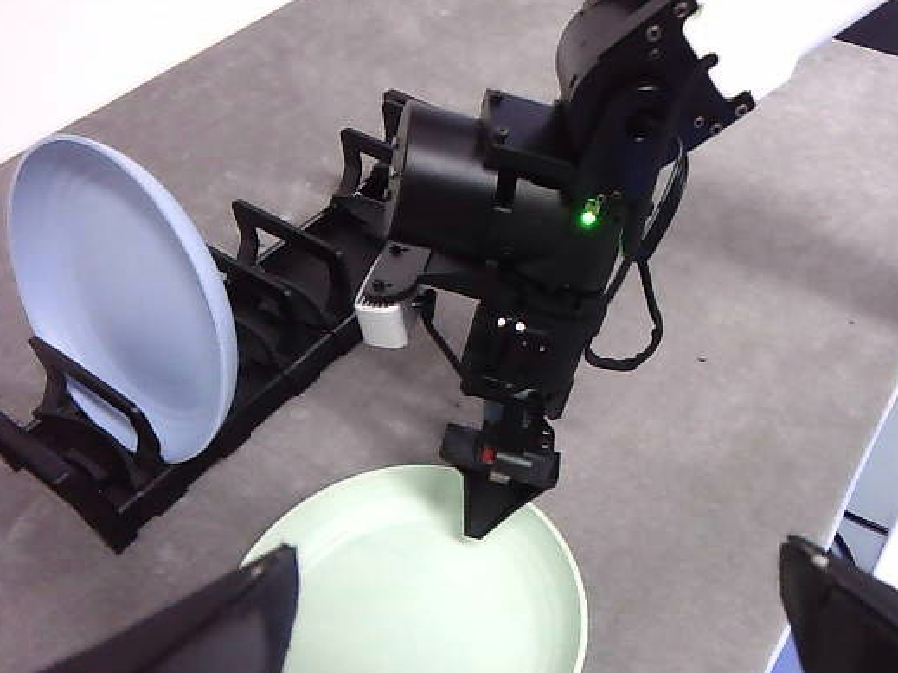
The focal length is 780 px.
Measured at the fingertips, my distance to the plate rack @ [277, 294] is 44 cm.
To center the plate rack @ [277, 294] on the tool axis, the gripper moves 17 cm to the left and 4 cm down.
